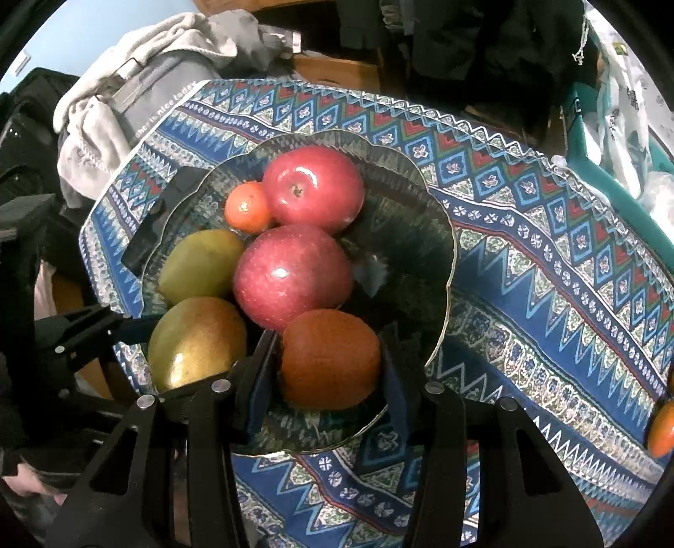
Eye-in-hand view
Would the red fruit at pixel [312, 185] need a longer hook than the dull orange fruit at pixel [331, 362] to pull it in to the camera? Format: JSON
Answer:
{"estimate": "yes"}
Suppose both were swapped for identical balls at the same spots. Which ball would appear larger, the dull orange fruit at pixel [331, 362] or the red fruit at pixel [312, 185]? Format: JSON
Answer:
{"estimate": "the dull orange fruit"}
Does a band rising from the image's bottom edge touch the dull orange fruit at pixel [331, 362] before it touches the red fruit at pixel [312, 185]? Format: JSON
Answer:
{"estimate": "yes"}
